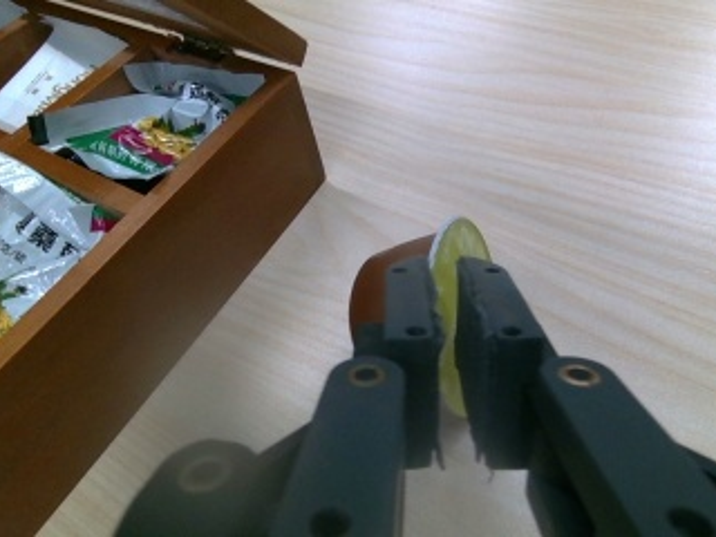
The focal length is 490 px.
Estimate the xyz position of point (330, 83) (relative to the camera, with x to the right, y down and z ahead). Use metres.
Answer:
(-0.013, -0.090, 0.239)

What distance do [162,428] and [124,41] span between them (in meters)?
0.143

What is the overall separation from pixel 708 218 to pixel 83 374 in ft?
0.681

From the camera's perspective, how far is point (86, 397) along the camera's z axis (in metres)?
0.142

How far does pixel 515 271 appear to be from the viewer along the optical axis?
0.548ft

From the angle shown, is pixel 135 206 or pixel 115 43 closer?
pixel 135 206

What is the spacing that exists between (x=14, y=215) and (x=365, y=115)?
13.8cm

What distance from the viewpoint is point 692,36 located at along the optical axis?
218 mm

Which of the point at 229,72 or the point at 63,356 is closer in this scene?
the point at 63,356

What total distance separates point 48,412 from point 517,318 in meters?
0.123

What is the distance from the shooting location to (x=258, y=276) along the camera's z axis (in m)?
0.185

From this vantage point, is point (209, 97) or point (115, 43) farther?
point (115, 43)

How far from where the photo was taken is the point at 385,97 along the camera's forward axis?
0.747 ft

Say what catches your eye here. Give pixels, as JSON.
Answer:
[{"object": "brown capsule", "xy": [450, 253]}]

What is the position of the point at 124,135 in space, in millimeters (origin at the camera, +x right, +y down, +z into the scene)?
(-76, -43, 165)

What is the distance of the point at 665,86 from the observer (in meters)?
0.203

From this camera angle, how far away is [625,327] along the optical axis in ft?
0.490

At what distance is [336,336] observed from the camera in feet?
0.546
